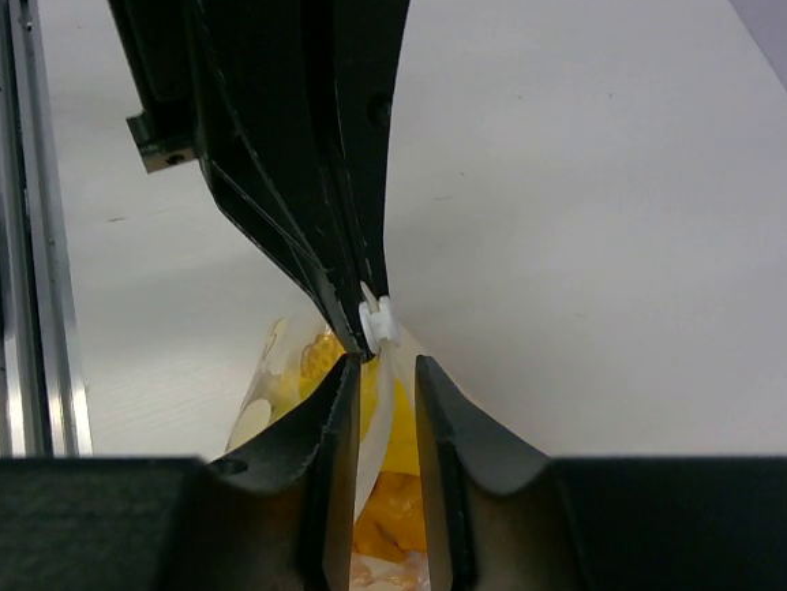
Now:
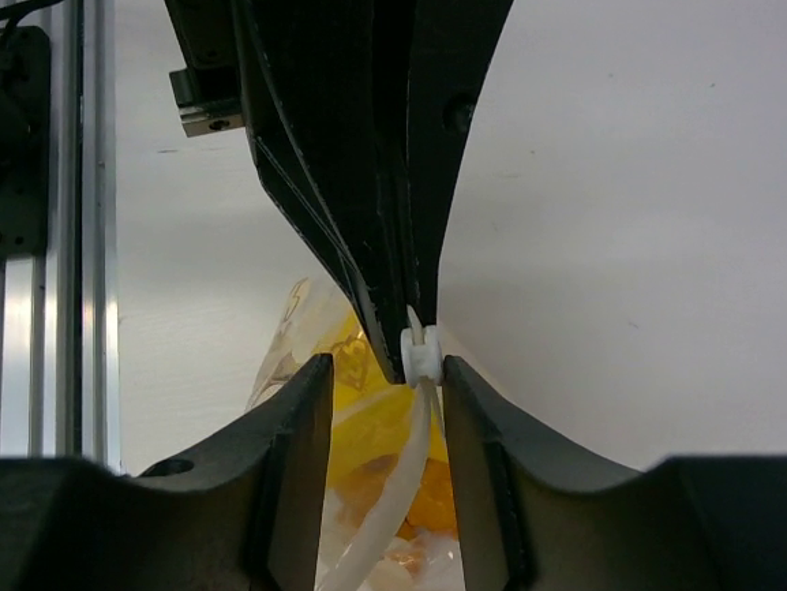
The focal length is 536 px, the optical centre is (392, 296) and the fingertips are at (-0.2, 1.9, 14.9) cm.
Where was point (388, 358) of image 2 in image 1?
[351, 336]
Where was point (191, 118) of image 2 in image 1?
[150, 154]
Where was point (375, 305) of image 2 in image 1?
[334, 285]
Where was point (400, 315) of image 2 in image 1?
[356, 292]
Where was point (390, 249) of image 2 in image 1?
[336, 235]
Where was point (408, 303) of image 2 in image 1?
[361, 280]
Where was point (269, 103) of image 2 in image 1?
[223, 121]
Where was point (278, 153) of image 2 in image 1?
[232, 172]
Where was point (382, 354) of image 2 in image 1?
[345, 333]
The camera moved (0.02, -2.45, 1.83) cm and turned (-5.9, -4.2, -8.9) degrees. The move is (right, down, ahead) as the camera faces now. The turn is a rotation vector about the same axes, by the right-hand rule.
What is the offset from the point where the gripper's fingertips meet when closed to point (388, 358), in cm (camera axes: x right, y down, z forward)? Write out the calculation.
Match in image 1: (351, 336)
Lens distortion: small
With the camera's turn undone = (351, 336) rotated by (5.9, 4.2, 8.9) degrees = (389, 277)
Parallax in y = 277 - 358 = -81 px
Pixels from centre = 277 - 296 = -19 px
Depth = (focal length * move down - pixels from centre * move ahead) / parallax = (536 * (-2.45) - (-19) * 1.83) / (-81) = (-1313.2 - (-34.77)) / (-81) = -1278.43 / (-81) = 15.8 cm
Right of the camera = (x - centre x) * depth / focal length = (388 - 392) * 15.8 / 536 = -0.1 cm
Down from the camera = (y - centre y) * depth / focal length = (358 - 296) * 15.8 / 536 = 1.8 cm
From the fingertips = (right, down, depth) - fingertips = (-0.1, 1.8, 15.8) - (-0.2, 1.9, 14.9) = (0.1, -0.1, 0.9) cm
Between the fingers? maybe
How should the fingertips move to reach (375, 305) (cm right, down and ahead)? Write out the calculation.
Match in image 1: (334, 285)
Lens distortion: small
With the camera's turn undone = (334, 285) rotated by (5.9, 4.2, 8.9) degrees = (380, 224)
Parallax in y = 224 - 305 = -81 px
Pixels from centre = 224 - 296 = -72 px
Depth = (focal length * move down - pixels from centre * move ahead) / parallax = (536 * (-2.45) - (-72) * 1.83) / (-81) = (-1313.2 - (-131.76)) / (-81) = -1181.44 / (-81) = 14.6 cm
Right of the camera = (x - centre x) * depth / focal length = (375 - 392) * 14.6 / 536 = -0.5 cm
Down from the camera = (y - centre y) * depth / focal length = (305 - 296) * 14.6 / 536 = 0.2 cm
From the fingertips = (right, down, depth) - fingertips = (-0.5, 0.2, 14.6) - (-0.2, 1.9, 14.9) = (-0.3, -1.7, -0.3) cm
Between the fingers? maybe
